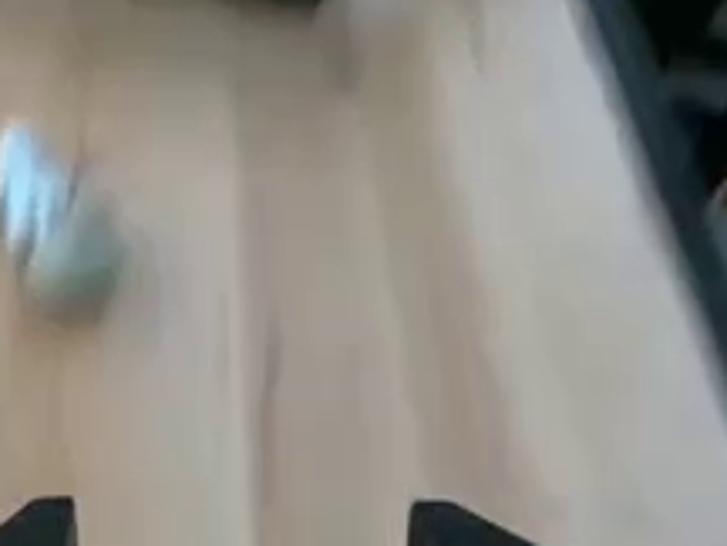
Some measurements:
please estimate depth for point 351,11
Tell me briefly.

15.2in or so.

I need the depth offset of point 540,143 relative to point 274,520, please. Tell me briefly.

5.2in.

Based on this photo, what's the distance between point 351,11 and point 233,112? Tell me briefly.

It comes to 3.1in.

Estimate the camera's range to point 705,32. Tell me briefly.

Depth: 24.5in.

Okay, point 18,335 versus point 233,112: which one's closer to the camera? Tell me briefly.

Point 18,335 is closer to the camera.

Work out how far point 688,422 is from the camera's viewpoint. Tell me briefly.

Roughly 12.4in.

